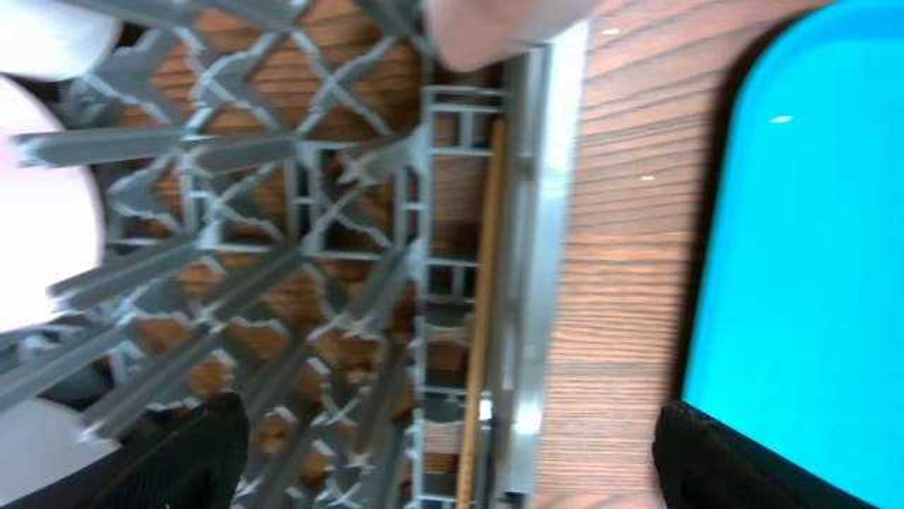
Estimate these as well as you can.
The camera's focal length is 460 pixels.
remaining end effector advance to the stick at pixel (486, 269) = 0.12 m
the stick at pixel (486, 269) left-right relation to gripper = right
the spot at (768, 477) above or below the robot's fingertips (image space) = below
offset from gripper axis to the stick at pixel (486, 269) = right by 0.02 m, down by 0.03 m
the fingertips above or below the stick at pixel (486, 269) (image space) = below
